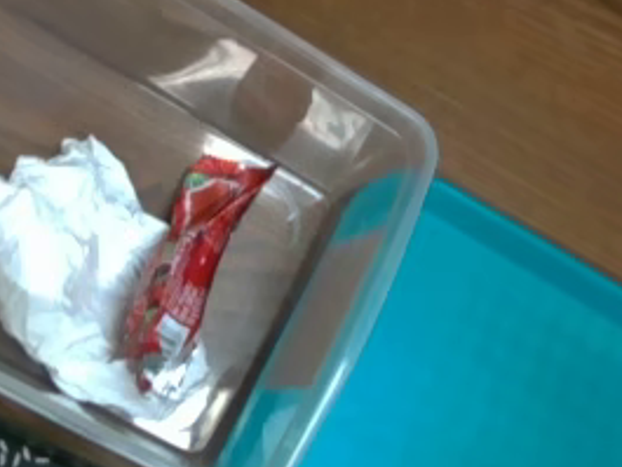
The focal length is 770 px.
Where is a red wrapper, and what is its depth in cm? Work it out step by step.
Pixel: (224, 184)
Endpoints: (153, 255), (211, 280)
Span in pixels = √((211 − 153)² + (280 − 255)²) = 63 px
Physical span ≈ 3.1 cm
Depth = focal length × physical span / span in pixels = 770 × 3.1 / 63 = 37.9 cm
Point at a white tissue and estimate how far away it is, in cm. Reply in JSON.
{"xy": [66, 235], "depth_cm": 34.6}
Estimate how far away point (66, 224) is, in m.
0.350
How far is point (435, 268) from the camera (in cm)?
42.6
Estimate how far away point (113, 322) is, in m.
0.356
